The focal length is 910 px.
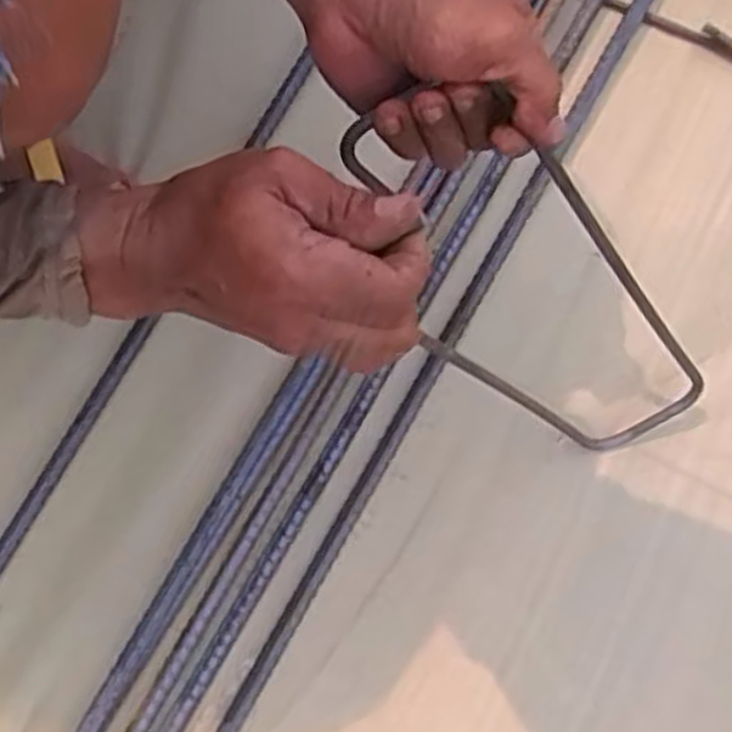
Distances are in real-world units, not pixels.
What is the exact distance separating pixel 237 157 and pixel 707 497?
1.329 ft

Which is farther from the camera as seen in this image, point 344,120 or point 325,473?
point 344,120

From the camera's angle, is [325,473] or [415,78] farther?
[325,473]

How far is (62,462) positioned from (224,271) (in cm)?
29.1

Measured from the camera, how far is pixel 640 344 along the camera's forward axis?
600 millimetres

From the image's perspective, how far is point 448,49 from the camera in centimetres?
33.8

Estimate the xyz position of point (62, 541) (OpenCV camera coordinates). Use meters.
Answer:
(-0.187, 0.106, 0.562)

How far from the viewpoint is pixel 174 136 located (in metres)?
0.591

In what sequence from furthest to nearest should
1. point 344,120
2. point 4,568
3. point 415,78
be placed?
point 344,120, point 4,568, point 415,78

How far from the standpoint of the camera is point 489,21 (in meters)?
0.341

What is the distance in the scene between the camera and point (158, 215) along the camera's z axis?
0.347 metres

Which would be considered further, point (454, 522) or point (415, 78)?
point (454, 522)

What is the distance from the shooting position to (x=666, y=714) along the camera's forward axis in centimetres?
58.2

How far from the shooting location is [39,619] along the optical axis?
1.817ft

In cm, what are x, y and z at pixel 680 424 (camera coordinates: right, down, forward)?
(20.1, 3.6, 60.4)

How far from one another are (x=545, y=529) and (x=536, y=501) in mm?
17

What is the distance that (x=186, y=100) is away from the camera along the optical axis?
588mm

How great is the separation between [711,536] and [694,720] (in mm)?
108

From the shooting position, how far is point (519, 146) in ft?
1.242

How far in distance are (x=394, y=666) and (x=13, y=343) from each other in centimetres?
31.1

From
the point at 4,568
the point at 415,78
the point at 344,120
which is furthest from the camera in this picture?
the point at 344,120

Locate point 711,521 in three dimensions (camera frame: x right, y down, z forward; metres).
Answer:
(0.218, 0.096, 0.603)

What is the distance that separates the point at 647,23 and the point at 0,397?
509mm
